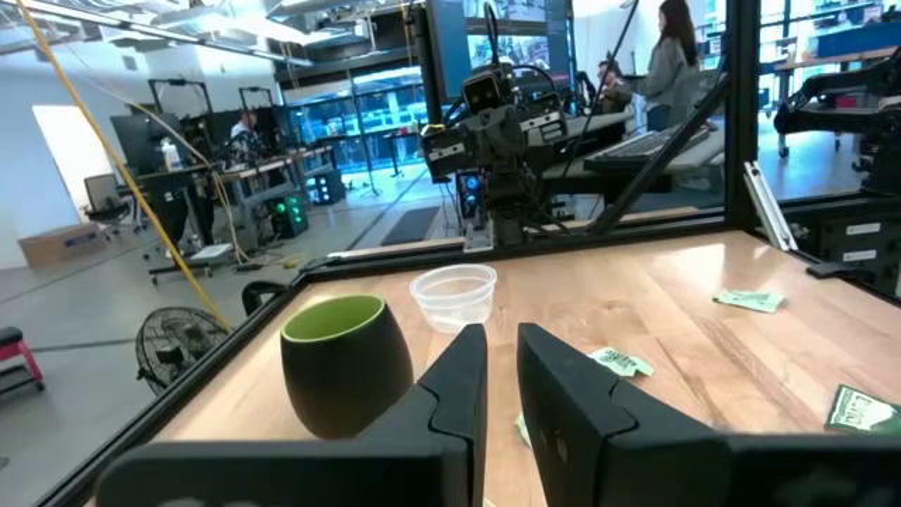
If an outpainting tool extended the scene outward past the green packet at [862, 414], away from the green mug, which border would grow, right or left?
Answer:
Right
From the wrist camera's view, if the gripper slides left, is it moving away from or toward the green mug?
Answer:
Toward
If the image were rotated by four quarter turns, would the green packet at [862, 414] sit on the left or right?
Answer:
Right
